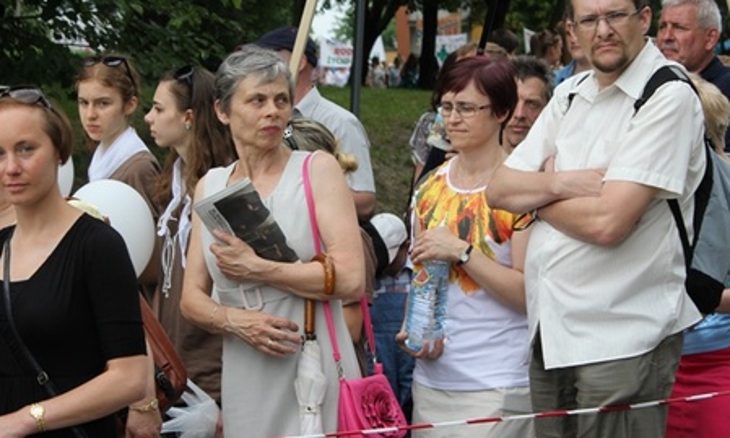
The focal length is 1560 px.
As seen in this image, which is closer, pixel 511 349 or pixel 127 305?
pixel 127 305

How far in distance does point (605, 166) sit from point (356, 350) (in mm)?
1287

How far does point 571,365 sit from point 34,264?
173 centimetres

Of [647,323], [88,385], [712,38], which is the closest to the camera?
[88,385]

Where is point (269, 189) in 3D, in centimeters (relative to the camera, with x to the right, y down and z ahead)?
(-32, -10, 521)

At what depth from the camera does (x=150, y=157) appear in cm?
671

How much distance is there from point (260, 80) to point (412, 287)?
99 centimetres

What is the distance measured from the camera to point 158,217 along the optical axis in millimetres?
6358

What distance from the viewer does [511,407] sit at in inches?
215

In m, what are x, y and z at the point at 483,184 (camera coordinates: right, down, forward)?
(0.43, -0.12, 5.63)

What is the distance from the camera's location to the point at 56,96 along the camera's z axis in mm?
11652

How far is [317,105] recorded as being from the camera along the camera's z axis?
23.7ft

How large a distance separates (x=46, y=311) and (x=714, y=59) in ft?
13.6

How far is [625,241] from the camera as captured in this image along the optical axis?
493 cm

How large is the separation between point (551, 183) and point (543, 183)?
0.09 feet

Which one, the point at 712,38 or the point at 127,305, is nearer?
the point at 127,305

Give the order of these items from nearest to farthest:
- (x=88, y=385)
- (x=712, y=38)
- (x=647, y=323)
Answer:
(x=88, y=385)
(x=647, y=323)
(x=712, y=38)

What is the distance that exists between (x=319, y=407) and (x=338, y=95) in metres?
20.5

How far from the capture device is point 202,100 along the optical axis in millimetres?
6096

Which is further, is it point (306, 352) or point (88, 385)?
point (306, 352)

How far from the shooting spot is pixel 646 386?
4948 mm

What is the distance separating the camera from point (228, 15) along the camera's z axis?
14.0 metres

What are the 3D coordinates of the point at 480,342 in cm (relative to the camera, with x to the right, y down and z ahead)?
(41, 44, 552)
